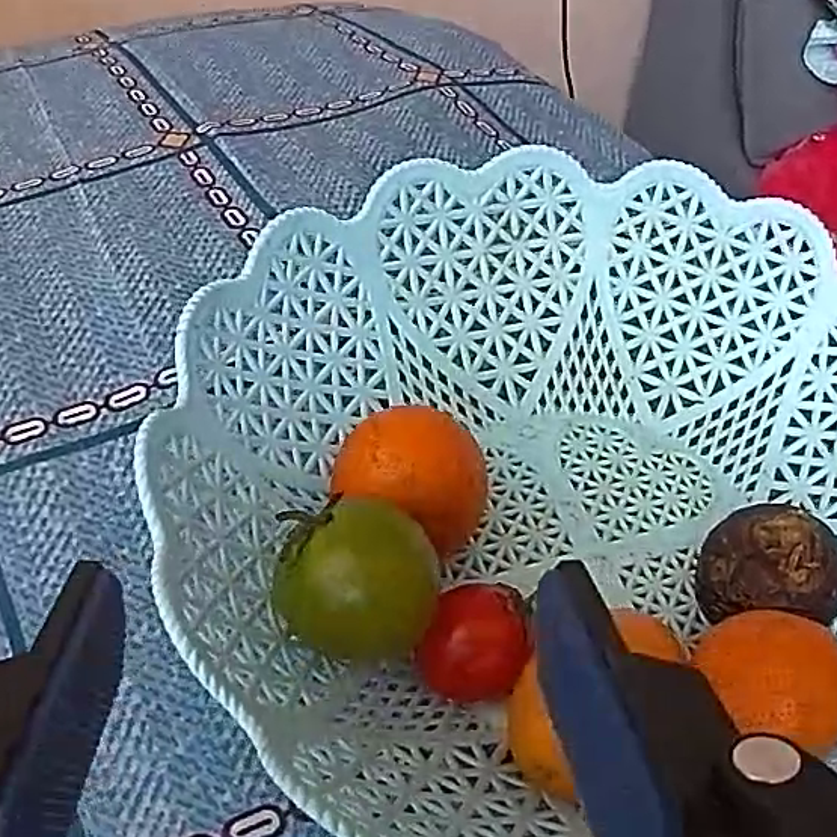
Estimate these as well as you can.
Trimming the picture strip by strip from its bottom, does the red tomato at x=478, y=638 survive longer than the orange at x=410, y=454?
No.
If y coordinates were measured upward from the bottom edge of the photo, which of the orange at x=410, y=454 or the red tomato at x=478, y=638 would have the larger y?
The orange.
